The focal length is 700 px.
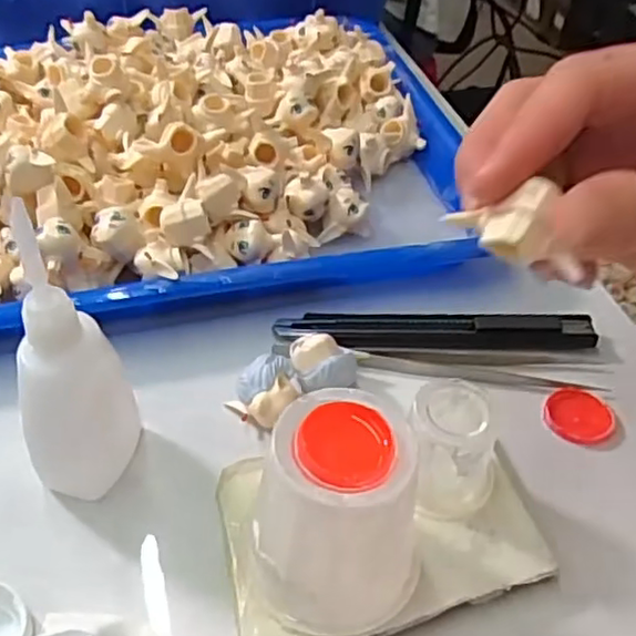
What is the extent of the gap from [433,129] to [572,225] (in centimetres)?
22.2

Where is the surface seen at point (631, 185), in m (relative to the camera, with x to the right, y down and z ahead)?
(0.078, -0.033, 0.190)

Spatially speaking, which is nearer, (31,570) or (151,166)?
(31,570)

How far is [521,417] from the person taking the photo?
0.28 metres

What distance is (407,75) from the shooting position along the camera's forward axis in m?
0.42

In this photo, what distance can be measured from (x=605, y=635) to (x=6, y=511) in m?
0.21

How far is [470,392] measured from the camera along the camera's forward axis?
23.4 centimetres

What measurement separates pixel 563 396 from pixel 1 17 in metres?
0.42

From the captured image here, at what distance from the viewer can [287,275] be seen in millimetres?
298

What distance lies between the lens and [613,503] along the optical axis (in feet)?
0.85

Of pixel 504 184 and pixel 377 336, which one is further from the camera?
pixel 377 336

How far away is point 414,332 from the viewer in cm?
30.9

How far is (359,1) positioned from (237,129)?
0.20 meters

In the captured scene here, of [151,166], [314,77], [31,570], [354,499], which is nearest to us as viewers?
[354,499]

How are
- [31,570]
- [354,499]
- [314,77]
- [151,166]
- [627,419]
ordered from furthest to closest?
[314,77]
[151,166]
[627,419]
[31,570]
[354,499]

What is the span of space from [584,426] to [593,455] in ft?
0.04

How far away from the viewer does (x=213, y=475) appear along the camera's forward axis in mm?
257

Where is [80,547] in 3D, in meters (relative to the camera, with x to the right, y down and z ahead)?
(-0.084, 0.081, 0.232)

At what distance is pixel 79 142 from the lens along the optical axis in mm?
314

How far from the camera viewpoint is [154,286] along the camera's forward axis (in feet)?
0.94

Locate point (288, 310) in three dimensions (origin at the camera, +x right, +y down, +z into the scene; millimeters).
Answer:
(-14, -3, 319)

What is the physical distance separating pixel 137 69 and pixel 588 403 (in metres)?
0.29

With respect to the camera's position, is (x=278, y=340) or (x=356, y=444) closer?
(x=356, y=444)
